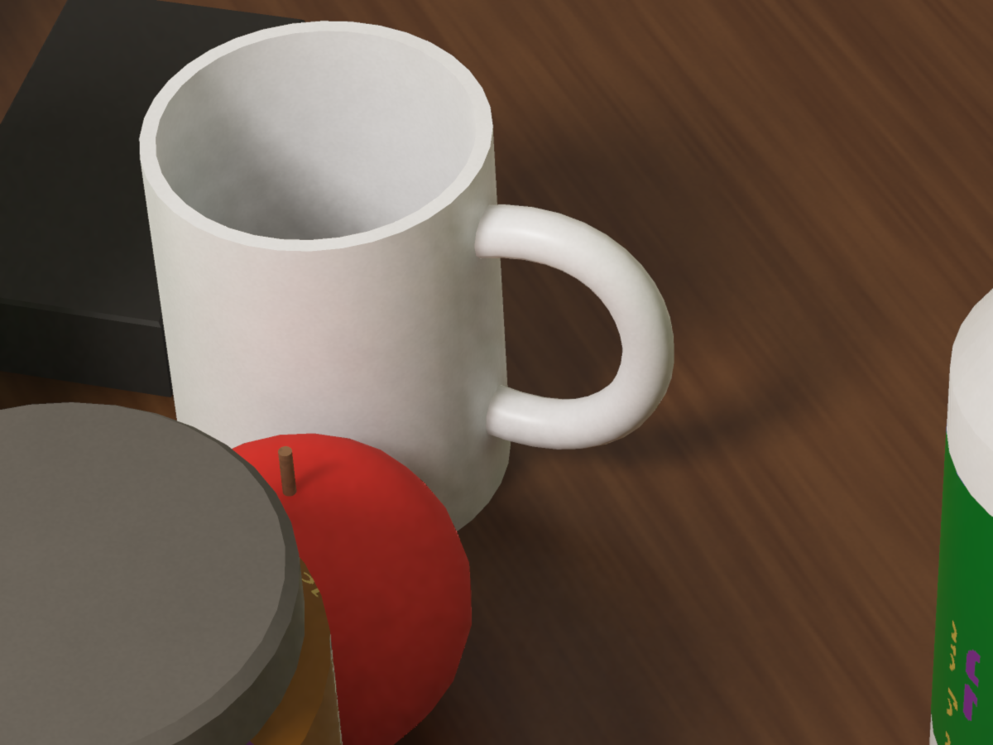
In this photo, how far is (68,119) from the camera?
820 mm

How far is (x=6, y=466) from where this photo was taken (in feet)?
1.985

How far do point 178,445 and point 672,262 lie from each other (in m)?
0.224

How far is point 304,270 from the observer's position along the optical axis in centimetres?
69.6

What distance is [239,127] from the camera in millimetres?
748

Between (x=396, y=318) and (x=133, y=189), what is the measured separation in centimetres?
11.3

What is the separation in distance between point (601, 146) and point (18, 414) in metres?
0.252

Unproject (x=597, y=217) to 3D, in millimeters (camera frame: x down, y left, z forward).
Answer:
(-33, -22, 822)

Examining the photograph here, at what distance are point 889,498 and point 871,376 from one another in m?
0.035

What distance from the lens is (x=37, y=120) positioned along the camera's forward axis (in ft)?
2.690

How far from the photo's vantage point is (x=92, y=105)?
0.823 meters

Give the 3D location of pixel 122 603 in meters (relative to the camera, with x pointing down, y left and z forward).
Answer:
(0.035, 0.057, 0.583)

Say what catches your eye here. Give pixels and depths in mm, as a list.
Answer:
- mug (380, 296): 704 mm

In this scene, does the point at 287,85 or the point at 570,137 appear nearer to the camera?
the point at 287,85

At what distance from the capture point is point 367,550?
0.680 meters

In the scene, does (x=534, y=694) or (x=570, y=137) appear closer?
(x=534, y=694)

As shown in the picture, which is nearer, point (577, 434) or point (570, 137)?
point (577, 434)

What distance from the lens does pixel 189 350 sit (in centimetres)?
72.8
